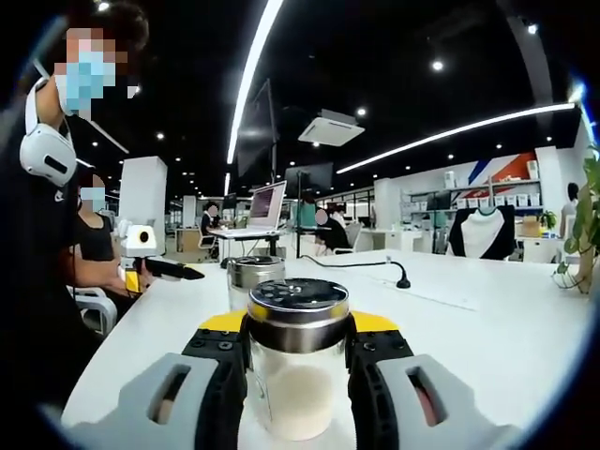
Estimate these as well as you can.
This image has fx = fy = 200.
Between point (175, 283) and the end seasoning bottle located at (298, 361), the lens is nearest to the end seasoning bottle located at (298, 361).
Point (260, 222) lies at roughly 102 cm from the camera.
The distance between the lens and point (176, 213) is 570 cm.
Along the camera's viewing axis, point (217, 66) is 182 cm out.
